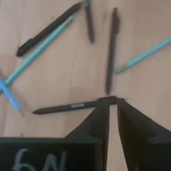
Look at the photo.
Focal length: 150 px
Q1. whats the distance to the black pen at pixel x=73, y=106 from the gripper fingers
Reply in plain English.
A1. Straight-line range from the fingertips to the black pen at pixel x=73, y=106: 13.6 centimetres.

